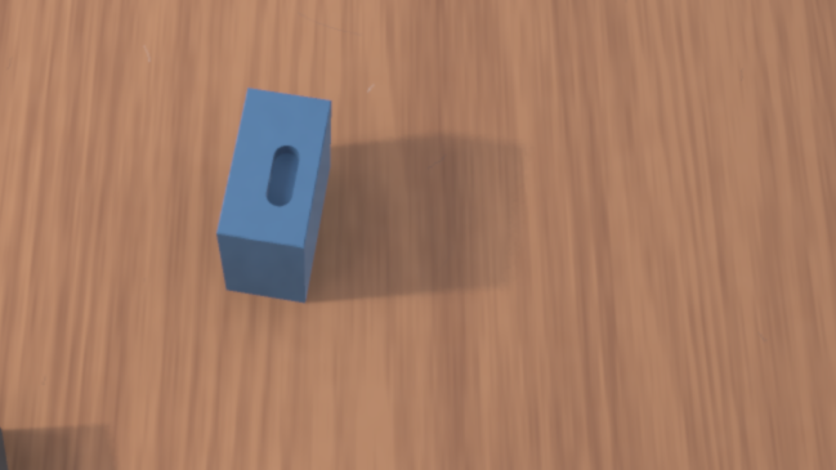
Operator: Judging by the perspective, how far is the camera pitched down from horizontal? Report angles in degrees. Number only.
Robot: 68
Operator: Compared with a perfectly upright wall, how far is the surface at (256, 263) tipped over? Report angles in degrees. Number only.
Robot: 0
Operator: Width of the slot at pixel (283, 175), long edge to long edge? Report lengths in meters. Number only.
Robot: 0.010
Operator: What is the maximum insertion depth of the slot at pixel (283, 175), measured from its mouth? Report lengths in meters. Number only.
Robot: 0.007
